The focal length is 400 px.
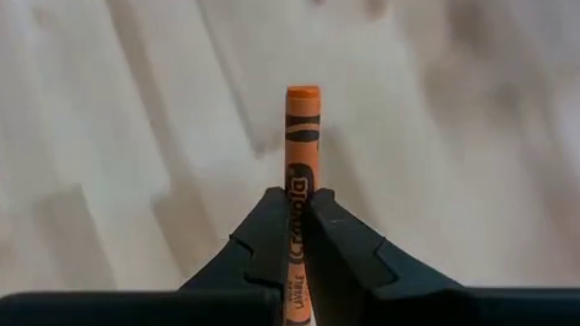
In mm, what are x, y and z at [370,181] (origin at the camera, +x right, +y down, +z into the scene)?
(39, 9, 199)

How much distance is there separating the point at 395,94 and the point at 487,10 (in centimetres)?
6.2

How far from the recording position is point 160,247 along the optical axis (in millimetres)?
196

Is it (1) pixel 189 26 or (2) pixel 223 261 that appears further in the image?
(1) pixel 189 26

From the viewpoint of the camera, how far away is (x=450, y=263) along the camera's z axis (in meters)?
0.201

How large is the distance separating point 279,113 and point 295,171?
10.2 cm

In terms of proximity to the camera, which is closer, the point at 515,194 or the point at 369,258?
the point at 369,258

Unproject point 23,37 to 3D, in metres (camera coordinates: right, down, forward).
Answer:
(-0.136, -0.064, 0.190)

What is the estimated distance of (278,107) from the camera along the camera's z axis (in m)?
0.196

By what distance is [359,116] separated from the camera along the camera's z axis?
19.8 centimetres

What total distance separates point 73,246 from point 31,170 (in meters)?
0.044

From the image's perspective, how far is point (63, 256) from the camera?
19.4 centimetres

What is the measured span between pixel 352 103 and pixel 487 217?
86 mm

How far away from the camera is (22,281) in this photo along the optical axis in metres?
0.193

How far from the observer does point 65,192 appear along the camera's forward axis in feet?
0.633

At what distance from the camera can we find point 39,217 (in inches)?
7.59

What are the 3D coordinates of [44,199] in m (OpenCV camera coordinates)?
(-0.123, 0.019, 0.193)

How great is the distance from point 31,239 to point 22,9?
11.7cm

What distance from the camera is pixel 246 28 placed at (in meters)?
0.195

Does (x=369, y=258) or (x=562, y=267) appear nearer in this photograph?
(x=369, y=258)
